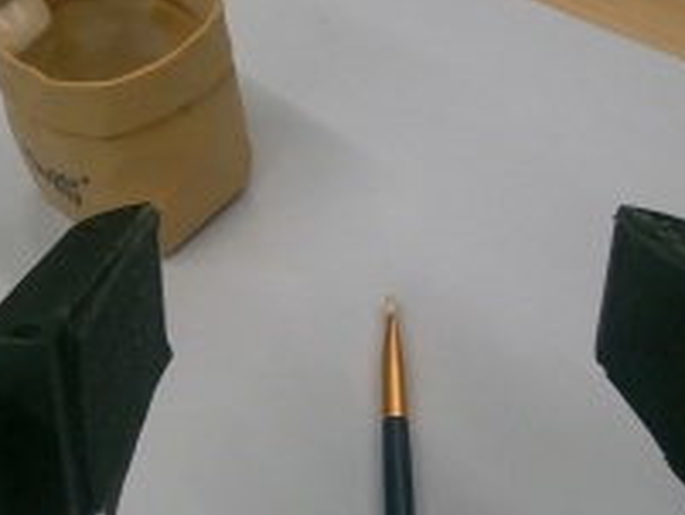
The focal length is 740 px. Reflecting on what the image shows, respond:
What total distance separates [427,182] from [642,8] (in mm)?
180

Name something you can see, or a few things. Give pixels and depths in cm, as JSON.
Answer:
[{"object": "brush", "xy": [400, 513], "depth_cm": 19.5}, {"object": "pot", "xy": [114, 90], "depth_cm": 19.9}]

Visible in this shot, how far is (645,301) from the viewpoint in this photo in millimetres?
92

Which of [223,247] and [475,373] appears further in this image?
[223,247]

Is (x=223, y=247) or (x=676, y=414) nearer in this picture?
(x=676, y=414)

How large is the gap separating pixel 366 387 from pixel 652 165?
14.0 centimetres

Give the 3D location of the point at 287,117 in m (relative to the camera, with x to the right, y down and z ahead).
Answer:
(-0.022, -0.057, 0.299)

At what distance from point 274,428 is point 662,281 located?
0.148 metres

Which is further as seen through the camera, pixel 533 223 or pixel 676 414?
pixel 533 223

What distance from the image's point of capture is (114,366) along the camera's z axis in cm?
8.2

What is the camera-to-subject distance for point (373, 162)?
0.282m

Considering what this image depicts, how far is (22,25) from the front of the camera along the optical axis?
0.212 metres

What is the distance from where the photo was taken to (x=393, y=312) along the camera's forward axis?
0.233m

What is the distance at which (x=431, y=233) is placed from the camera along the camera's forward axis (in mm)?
259

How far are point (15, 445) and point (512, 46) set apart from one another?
0.969 ft

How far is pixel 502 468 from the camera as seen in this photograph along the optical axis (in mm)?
206

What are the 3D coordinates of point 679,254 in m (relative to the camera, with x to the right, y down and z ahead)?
(0.039, 0.000, 0.087)

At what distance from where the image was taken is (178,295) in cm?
24.7
